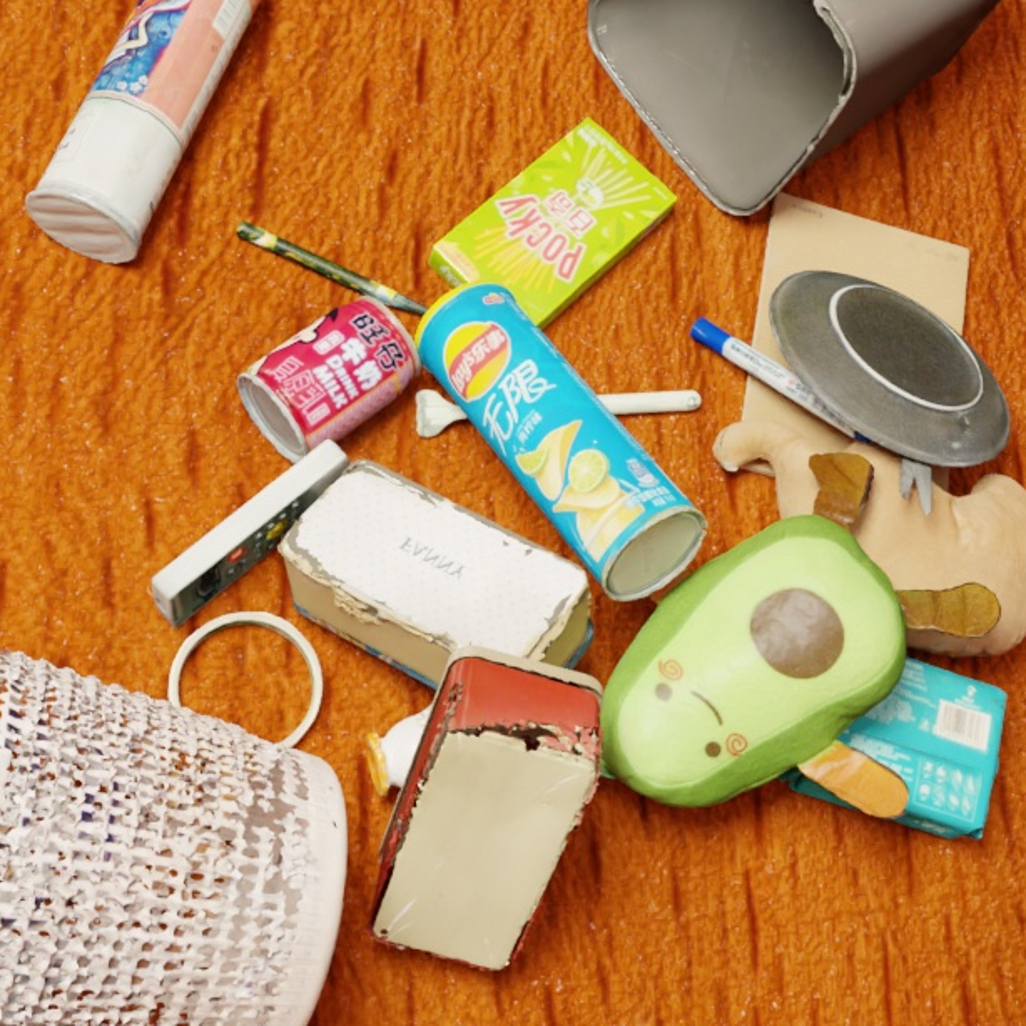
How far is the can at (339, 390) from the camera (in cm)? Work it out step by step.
Edges: (258, 427), (403, 324)
True size ≈ 10.7 cm
Size in pixels = √((403 - 258)² + (427 - 324)²) = 178 px
Focal length ≈ 1530 px
Distance = focal length · true size / size in pixels = 1530 · 10.7 / 178 = 92.0 cm
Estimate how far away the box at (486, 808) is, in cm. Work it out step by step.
Edges: (544, 665), (435, 956)
True size ≈ 16.1 cm
Size in pixels = √((544 - 435)² + (956 - 665)²) = 311 px
Distance = focal length · true size / size in pixels = 1530 · 16.1 / 311 = 79.2 cm
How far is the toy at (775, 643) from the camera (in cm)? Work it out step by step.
Edges: (610, 678), (902, 675)
True size ≈ 16.7 cm
Size in pixels = √((902 - 610)² + (678 - 675)²) = 292 px
Distance = focal length · true size / size in pixels = 1530 · 16.7 / 292 = 87.5 cm
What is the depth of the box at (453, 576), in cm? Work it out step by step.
Edges: (297, 521), (576, 666)
True size ≈ 17.6 cm
Size in pixels = √((576 - 297)² + (666 - 521)²) = 314 px
Distance = focal length · true size / size in pixels = 1530 · 17.6 / 314 = 85.8 cm
